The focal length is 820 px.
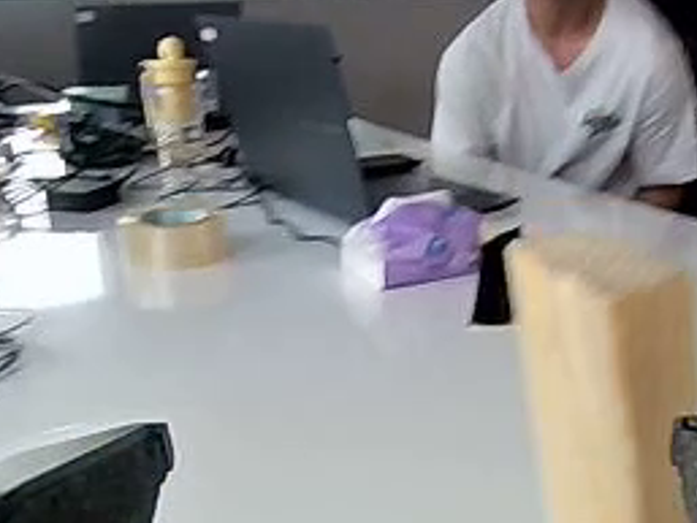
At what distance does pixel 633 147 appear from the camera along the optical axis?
3.626ft

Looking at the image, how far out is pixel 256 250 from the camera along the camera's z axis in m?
0.908

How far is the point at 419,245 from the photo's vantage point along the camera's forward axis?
2.597 ft

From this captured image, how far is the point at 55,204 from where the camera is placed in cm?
110.1

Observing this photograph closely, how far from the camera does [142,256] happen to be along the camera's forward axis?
0.889 metres

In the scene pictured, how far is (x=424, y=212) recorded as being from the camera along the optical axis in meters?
0.793

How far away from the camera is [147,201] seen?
3.639ft

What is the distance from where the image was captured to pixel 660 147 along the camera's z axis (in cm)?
110.3

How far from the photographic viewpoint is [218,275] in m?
0.837
